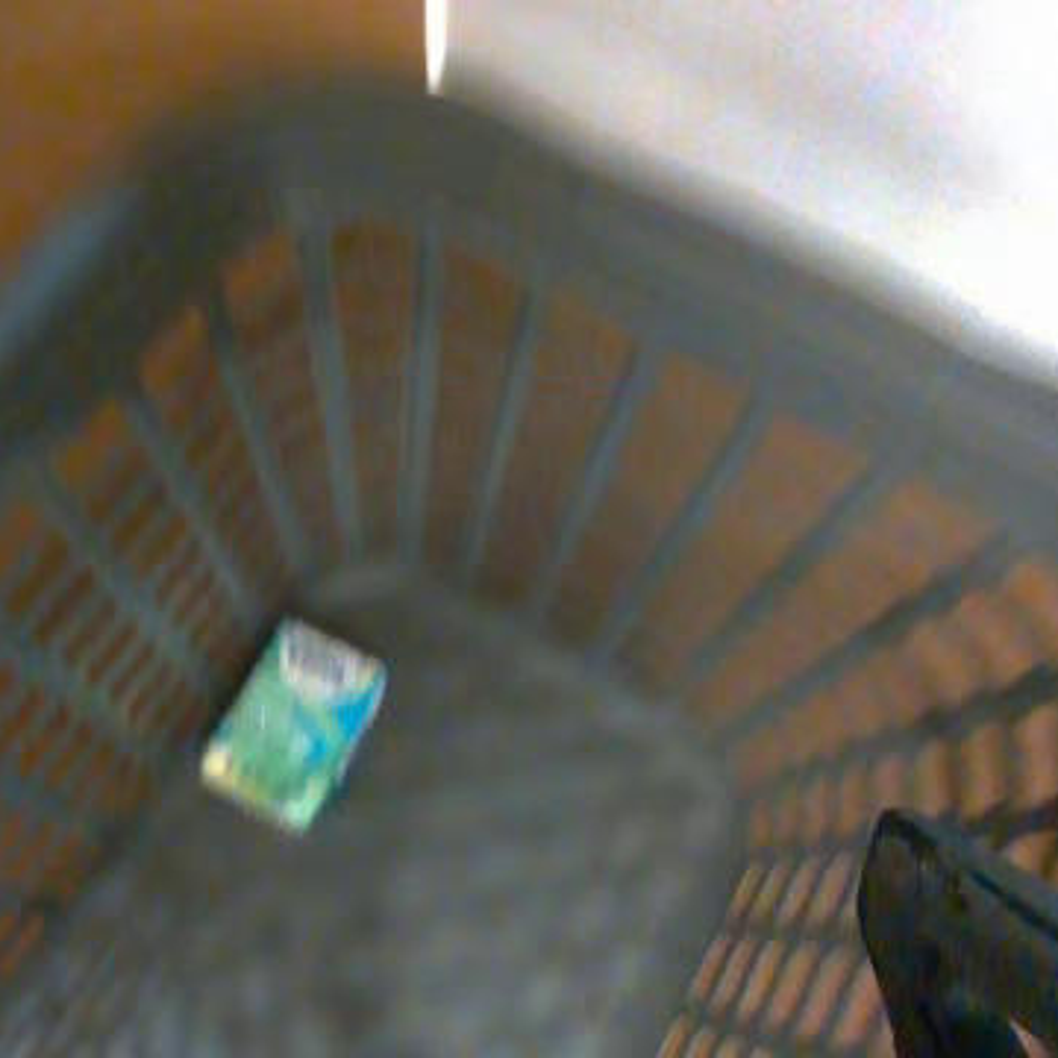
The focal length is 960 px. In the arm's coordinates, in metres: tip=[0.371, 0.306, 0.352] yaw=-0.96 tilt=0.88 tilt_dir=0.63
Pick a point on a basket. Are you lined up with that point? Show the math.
Basket: pixel (771, 577)
Spot straight below the gripper: (408, 939)
Error right in the picture ≈ 0.118 m
Error up in the picture ≈ 0.107 m
Picture right, in the arm's axes = (cos(yaw), sin(yaw)) = (cos(-0.96), sin(-0.96)) = (0.574, -0.819)
Picture up, in the arm's axes = (-sin(yaw), cos(yaw)) = (0.819, 0.574)
Move = error right * picture right + error up * picture up = 0.118 * (0.574, -0.819) + 0.107 * (0.819, 0.574) = (0.155, -0.035) m
Target = tip + move = (0.371, 0.306) + (0.155, -0.035) = (0.526, 0.271) m
Distance to move = sqrt(0.155^2 + (-0.035)^2) = 0.159 m
Lined up (within 0.02 m)? 0.159 >= 0.02, so no
